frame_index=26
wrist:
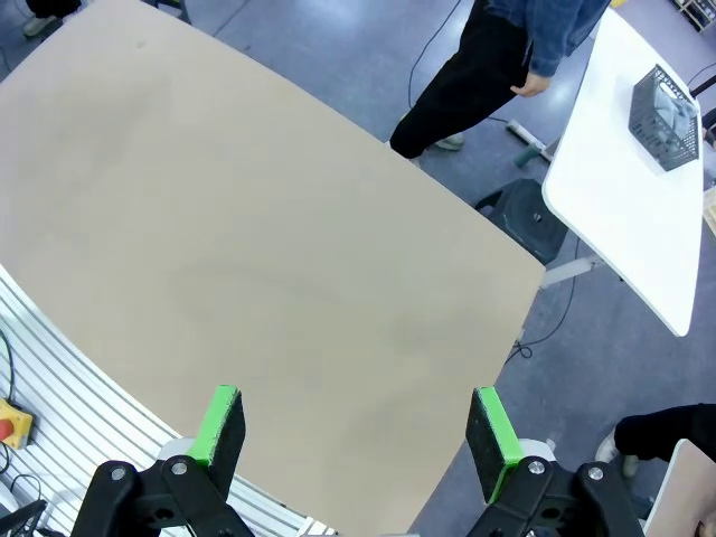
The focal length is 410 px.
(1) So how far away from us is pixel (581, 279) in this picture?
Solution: Seen from the camera, pixel (581, 279) lies at a depth of 1883 mm.
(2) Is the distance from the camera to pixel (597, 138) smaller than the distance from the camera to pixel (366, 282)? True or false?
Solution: false
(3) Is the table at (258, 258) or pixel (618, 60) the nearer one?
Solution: For the table at (258, 258) versus pixel (618, 60), closer to the camera is the table at (258, 258).
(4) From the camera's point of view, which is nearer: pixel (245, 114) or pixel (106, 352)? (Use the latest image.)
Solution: Measured from the camera, the closer of pixel (245, 114) and pixel (106, 352) is pixel (106, 352).
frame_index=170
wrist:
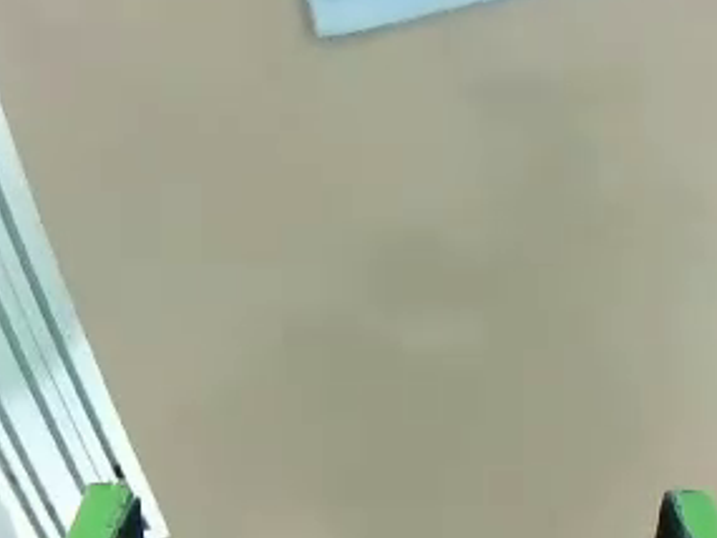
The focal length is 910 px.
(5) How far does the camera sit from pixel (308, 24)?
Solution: The image puts pixel (308, 24) at a depth of 454 mm.
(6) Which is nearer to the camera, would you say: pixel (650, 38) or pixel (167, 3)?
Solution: Comparing pixel (650, 38) and pixel (167, 3), the smaller distance from the camera belongs to pixel (167, 3).
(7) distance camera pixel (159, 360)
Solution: The distance from the camera to pixel (159, 360) is 482 mm.
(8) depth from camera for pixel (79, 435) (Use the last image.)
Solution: Looking through the camera, pixel (79, 435) is about 627 mm away.
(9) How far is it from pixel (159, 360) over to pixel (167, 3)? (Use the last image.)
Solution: The vector from pixel (159, 360) to pixel (167, 3) has a length of 188 mm.
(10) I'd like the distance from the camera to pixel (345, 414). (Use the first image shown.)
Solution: Pixel (345, 414) is at a depth of 591 mm.
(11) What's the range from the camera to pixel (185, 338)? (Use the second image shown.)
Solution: Pixel (185, 338) appears at a camera distance of 482 mm.
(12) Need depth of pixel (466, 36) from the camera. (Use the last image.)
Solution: The estimated depth of pixel (466, 36) from the camera is 475 mm.
